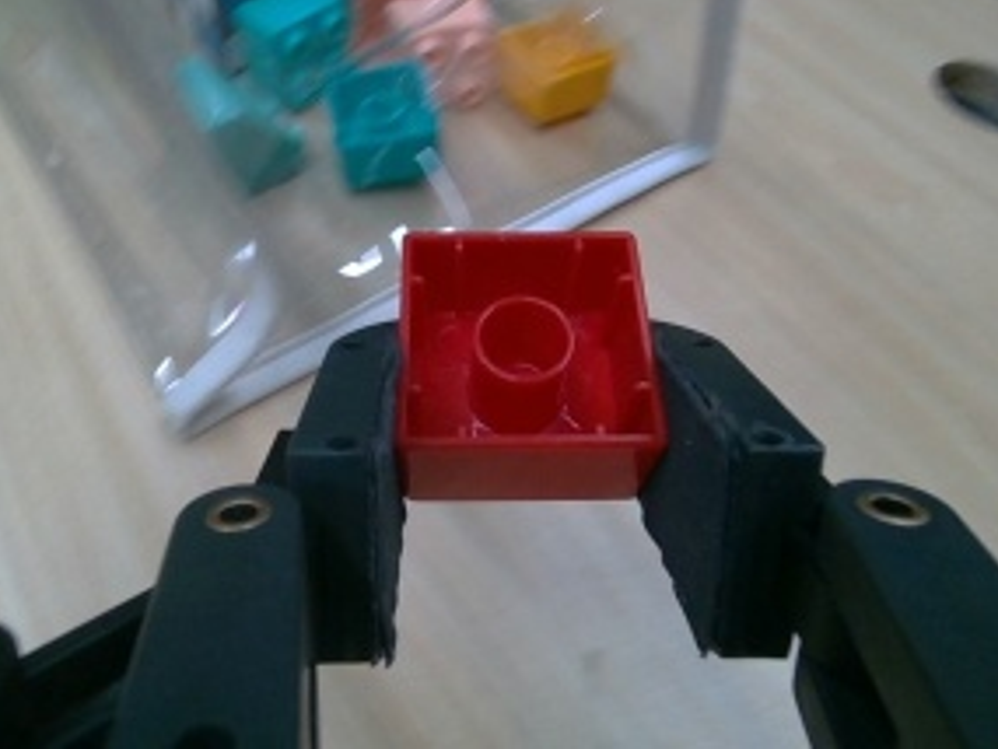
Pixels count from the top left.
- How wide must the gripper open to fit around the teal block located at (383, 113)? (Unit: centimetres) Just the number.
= 3.0
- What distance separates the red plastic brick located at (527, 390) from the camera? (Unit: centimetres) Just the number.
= 9.0
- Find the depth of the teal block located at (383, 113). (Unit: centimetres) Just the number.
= 23.8
